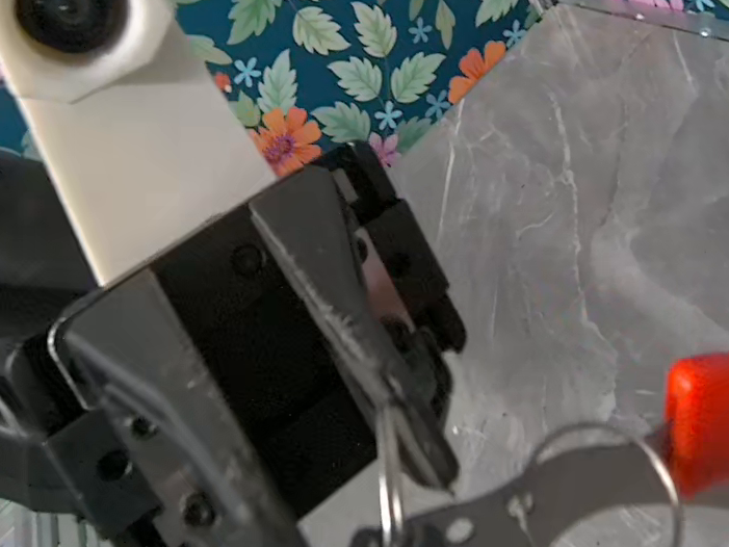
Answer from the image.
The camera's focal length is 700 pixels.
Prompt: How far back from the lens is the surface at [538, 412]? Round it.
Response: 51cm.

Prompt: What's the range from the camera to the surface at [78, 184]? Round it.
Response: 16cm.

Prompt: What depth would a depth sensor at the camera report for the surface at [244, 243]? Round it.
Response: 17cm.

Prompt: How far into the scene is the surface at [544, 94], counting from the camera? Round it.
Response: 71cm.

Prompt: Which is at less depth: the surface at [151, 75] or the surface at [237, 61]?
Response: The surface at [151, 75].

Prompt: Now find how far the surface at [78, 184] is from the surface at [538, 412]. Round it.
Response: 41cm.

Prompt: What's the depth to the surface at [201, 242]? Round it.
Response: 16cm.

